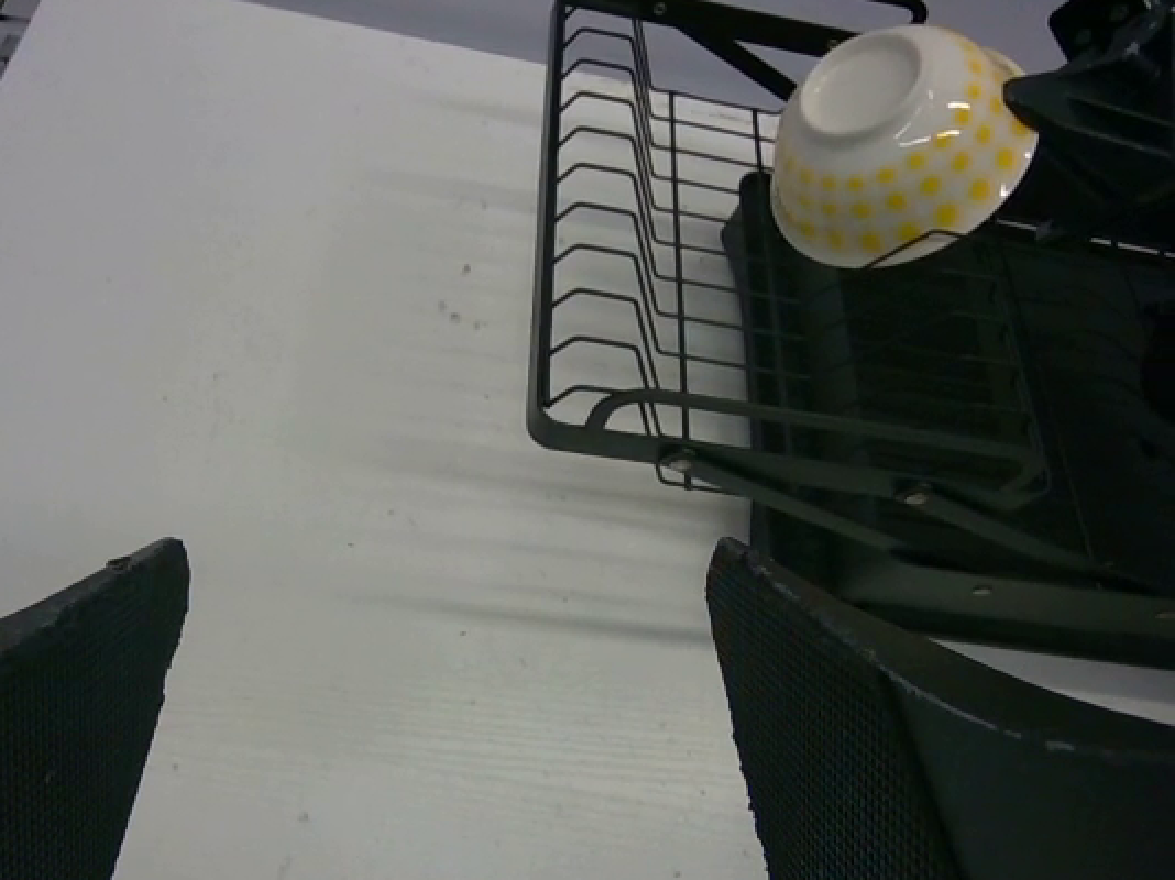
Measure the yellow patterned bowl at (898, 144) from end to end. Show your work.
Physical size ≈ 10.4 cm
Edge pixels: (875, 31), (920, 256)
Apparent size = sqrt((920 - 875)^2 + (256 - 31)^2) = 229 px
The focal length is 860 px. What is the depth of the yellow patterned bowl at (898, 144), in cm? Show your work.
Depth = focal length * physical size / apparent size = 860 * 10.4 / 229 = 39.1 cm
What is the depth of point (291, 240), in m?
0.523
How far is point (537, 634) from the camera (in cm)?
43.9
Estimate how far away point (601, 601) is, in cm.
45.3
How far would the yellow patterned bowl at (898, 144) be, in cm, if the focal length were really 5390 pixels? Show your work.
Depth = focal length * physical size / apparent size = 5390 * 10.4 / 229 = 244.8 cm
